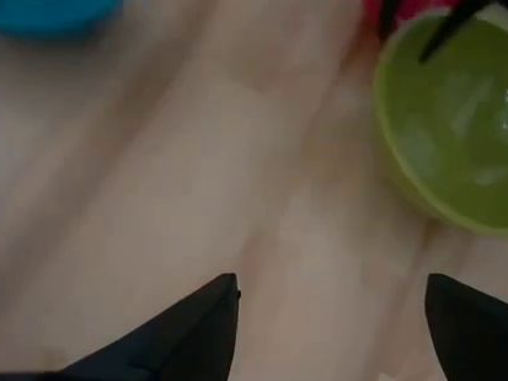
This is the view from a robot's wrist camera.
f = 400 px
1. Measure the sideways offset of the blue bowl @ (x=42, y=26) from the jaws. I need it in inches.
left 6.7
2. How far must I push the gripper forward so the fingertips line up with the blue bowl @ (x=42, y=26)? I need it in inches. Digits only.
6.7
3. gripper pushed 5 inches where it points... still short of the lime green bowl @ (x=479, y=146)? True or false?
True
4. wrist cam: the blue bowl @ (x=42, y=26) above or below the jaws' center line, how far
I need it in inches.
up 3.5
